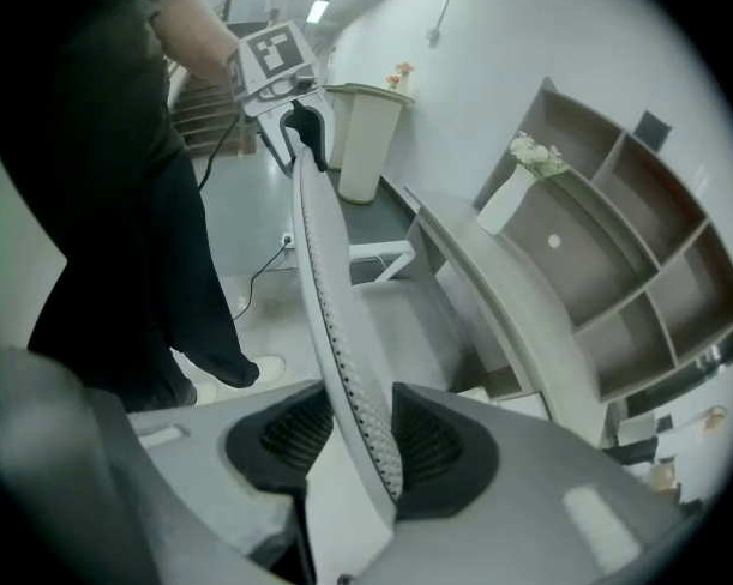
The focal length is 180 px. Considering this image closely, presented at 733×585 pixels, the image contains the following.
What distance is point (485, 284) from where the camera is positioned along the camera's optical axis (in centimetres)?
37.8

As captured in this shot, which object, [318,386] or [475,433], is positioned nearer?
[475,433]

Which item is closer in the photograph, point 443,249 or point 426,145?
point 443,249

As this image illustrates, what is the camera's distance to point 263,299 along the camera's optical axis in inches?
34.52

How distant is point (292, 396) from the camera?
3.08 inches

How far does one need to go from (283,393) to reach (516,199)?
0.722m

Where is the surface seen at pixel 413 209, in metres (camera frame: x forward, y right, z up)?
(1.229, 0.341, 0.607)

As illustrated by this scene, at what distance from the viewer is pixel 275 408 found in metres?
0.064

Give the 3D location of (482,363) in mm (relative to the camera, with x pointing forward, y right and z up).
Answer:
(705, 525, -321)

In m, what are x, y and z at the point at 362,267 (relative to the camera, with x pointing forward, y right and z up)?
(0.973, -0.019, 0.134)

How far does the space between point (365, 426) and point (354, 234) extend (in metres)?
1.052

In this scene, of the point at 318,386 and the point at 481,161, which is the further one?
the point at 481,161

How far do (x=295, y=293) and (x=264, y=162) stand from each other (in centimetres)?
151.2

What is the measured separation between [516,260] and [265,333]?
1.130 m

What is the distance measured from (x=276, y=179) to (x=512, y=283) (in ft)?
5.512

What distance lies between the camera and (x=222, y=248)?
768mm

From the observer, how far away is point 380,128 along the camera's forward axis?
0.868m

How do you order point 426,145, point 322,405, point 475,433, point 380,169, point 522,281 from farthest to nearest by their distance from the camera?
point 380,169, point 426,145, point 522,281, point 322,405, point 475,433

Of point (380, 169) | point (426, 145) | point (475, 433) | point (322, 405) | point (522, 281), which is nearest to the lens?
point (475, 433)

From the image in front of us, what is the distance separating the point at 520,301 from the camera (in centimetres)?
37.3

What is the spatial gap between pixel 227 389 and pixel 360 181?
145.8cm

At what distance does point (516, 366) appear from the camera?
34.5 centimetres

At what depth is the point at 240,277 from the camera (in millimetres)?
717
